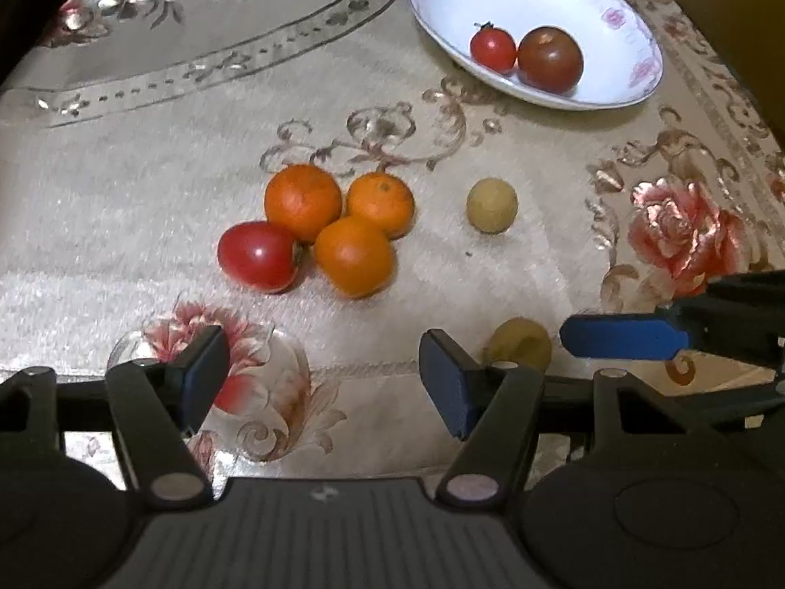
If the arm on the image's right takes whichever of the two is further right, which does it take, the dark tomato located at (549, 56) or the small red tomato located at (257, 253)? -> the dark tomato
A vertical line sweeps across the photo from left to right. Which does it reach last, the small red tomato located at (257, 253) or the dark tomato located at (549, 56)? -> the dark tomato
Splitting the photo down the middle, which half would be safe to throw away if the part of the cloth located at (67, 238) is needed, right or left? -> right
